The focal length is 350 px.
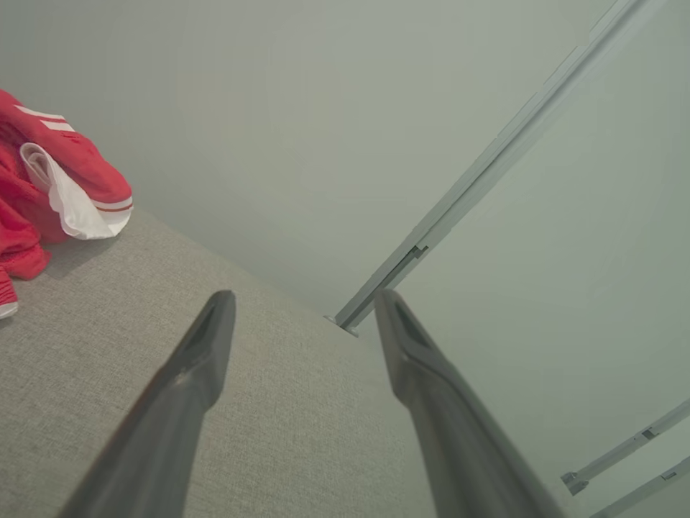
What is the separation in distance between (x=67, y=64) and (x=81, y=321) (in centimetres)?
58.8

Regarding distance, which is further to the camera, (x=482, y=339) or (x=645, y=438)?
(x=645, y=438)

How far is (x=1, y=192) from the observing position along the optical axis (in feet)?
0.696

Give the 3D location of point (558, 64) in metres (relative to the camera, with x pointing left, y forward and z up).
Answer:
(-0.384, 0.669, 0.350)

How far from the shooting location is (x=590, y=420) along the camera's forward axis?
3.517 ft

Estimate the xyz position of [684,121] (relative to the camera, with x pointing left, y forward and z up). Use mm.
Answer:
(-674, 735, 272)

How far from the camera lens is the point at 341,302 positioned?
822 millimetres

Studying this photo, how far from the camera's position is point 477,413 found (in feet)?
0.218

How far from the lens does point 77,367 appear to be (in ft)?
0.647

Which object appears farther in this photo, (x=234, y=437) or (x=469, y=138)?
(x=469, y=138)

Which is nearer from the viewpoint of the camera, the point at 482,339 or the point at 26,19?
the point at 26,19

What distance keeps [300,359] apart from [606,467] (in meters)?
1.294

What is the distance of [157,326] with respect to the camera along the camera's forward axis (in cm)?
26.5

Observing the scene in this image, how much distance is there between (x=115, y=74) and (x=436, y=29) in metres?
0.557

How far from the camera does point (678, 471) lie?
3.623 feet

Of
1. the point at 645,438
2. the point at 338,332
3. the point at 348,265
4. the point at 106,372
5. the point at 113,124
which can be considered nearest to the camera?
the point at 106,372

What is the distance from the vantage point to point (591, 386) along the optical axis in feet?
3.330

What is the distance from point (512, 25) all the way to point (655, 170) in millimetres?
439

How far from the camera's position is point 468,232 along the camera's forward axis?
79.2cm

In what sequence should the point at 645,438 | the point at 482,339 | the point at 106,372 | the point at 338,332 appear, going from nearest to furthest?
the point at 106,372 < the point at 338,332 < the point at 482,339 < the point at 645,438

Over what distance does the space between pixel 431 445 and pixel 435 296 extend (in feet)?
2.650

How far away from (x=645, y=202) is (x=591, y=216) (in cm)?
12.0

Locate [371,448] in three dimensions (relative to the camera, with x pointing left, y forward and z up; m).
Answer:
(-0.024, 0.320, -0.175)
